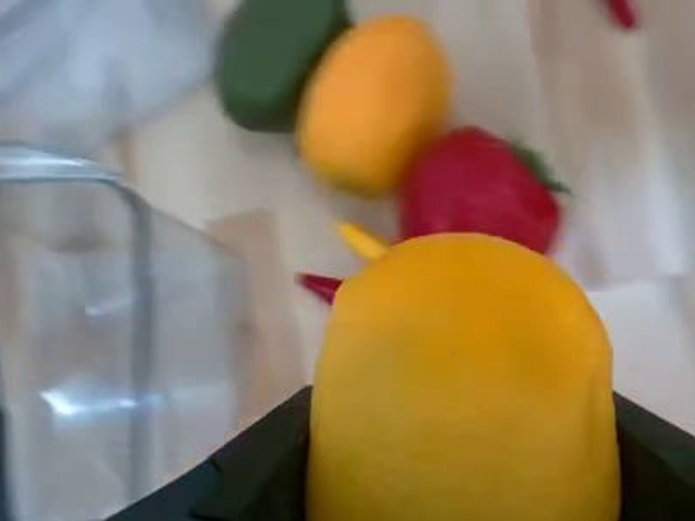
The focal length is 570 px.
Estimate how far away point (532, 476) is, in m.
0.07
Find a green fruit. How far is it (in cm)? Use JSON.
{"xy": [280, 32], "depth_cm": 24.0}
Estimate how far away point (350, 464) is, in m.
0.08
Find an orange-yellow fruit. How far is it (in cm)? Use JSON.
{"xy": [463, 478], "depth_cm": 7.4}
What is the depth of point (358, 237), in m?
0.27
